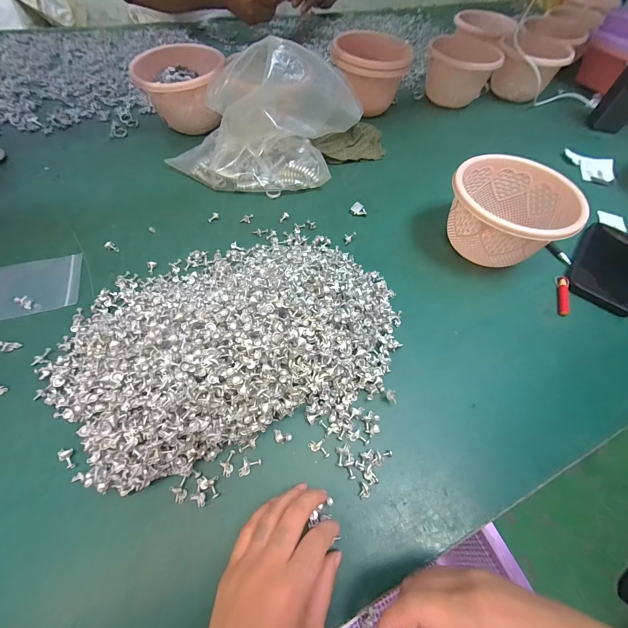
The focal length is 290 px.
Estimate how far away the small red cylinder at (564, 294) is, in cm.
37.1
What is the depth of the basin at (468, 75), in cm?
62.1
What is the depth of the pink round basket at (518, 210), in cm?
37.6
